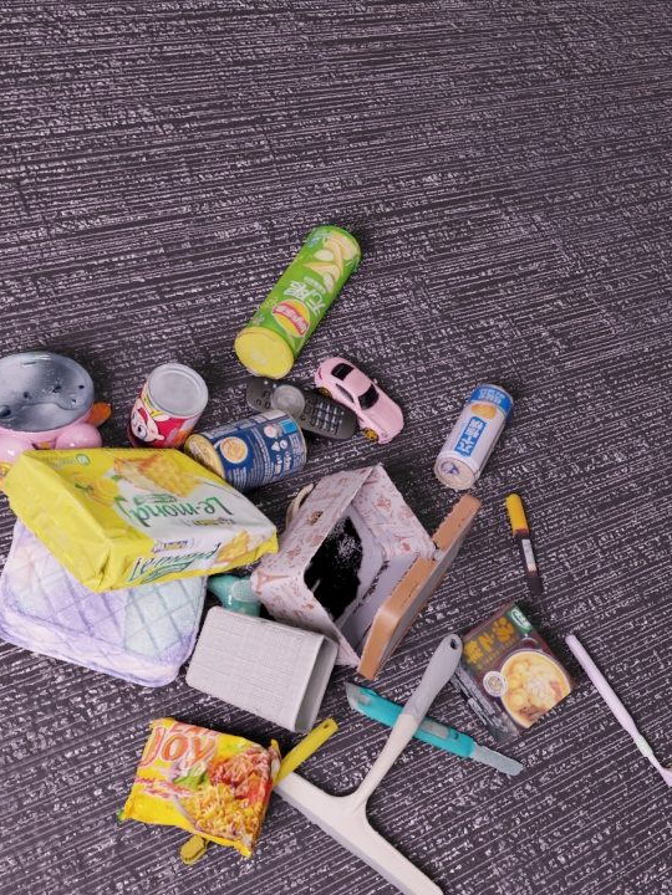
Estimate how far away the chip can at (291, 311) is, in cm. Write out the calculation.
Edges: (349, 232), (249, 372)
Actual size across the line of sight ≈ 20.4 cm
Apparent size = √((349 - 249)² + (372 - 232)²) = 172 px
Focal length ≈ 1140 px
Distance = focal length × actual size / apparent size = 1140 × 20.4 / 172 = 135.2 cm
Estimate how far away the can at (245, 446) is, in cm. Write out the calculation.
Edges: (192, 456), (297, 424)
Actual size across the line of sight ≈ 11.7 cm
Apparent size = √((297 - 192)² + (456 - 424)²) = 110 px
Distance = focal length × actual size / apparent size = 1140 × 11.7 / 110 = 121.3 cm
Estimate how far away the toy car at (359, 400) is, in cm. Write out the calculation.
Edges: (322, 360), (397, 434)
Actual size across the line of sight ≈ 12.3 cm
Apparent size = √((397 - 322)² + (434 - 360)²) = 105 px
Distance = focal length × actual size / apparent size = 1140 × 12.3 / 105 = 133.5 cm
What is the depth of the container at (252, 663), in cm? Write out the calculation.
Edges: (195, 645), (326, 688)
Actual size across the line of sight ≈ 12.9 cm
Apparent size = √((326 - 195)² + (688 - 645)²) = 138 px
Distance = focal length × actual size / apparent size = 1140 × 12.9 / 138 = 106.6 cm
